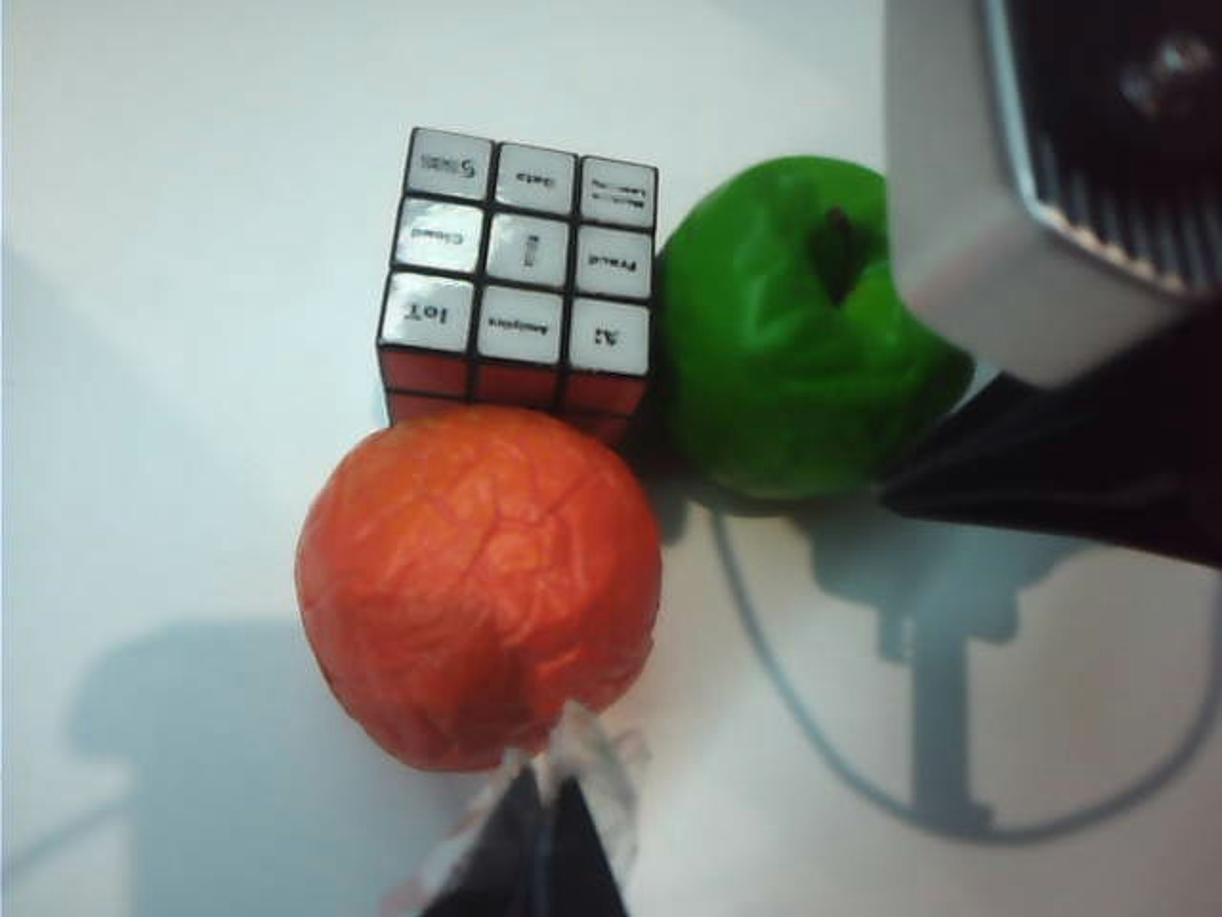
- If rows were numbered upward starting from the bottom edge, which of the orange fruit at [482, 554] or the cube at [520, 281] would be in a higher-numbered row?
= the cube
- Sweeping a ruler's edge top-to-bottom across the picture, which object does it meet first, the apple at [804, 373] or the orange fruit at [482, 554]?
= the apple
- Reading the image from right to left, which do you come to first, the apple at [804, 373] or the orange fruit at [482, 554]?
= the apple
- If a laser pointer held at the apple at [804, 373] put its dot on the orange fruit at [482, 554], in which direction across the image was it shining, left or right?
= left
